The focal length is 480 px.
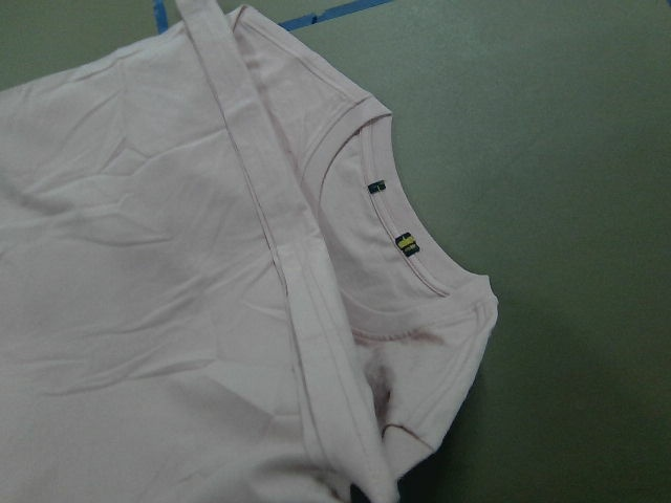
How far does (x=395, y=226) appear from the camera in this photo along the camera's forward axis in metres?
0.347

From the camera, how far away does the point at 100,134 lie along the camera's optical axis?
15.51 inches

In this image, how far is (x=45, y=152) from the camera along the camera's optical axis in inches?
15.60

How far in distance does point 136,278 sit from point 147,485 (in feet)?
0.482

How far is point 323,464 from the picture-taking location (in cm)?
29.5

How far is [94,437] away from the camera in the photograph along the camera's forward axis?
13.08 inches

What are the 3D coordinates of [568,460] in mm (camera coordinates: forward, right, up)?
(304, 146, -133)

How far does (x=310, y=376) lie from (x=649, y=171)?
0.900 ft

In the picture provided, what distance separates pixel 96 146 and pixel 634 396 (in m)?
0.431

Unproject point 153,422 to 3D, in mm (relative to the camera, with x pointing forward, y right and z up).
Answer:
(334, -126, -119)

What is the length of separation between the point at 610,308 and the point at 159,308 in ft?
1.044

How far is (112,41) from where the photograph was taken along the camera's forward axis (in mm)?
415

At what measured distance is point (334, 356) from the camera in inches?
12.39

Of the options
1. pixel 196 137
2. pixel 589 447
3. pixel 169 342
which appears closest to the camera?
pixel 589 447

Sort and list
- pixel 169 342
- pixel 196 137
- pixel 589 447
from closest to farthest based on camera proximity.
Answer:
pixel 589 447 < pixel 169 342 < pixel 196 137

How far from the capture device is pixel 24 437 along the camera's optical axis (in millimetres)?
330

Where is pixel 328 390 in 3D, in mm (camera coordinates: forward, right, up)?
(304, -5, -88)

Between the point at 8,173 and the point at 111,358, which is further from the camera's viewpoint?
the point at 8,173

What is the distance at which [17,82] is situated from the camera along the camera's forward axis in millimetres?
418

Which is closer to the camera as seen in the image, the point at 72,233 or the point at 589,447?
the point at 589,447

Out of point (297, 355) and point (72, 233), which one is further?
point (72, 233)

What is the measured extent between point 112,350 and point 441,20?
0.358 metres

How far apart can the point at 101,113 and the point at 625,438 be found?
45.1 centimetres
